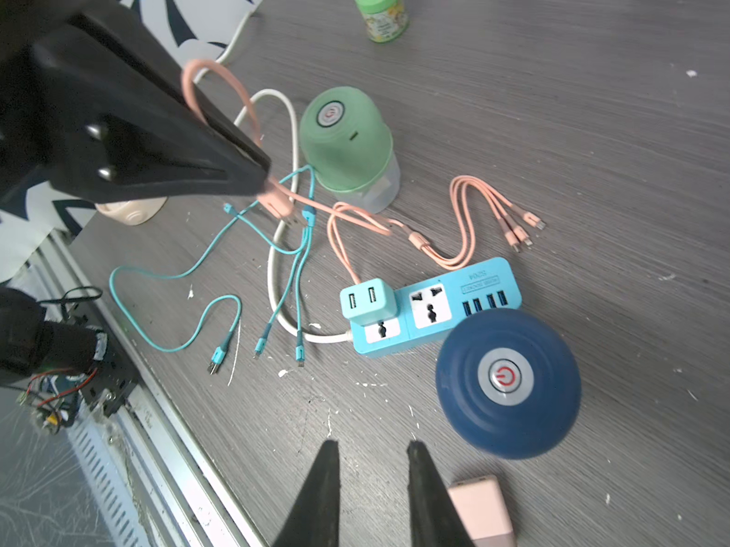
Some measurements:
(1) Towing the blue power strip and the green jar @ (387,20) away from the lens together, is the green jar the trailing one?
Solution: No
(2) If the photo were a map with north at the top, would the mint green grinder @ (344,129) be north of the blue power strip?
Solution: Yes
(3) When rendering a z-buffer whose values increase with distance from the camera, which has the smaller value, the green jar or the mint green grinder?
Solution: The mint green grinder
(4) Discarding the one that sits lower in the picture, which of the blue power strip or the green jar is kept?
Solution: The green jar
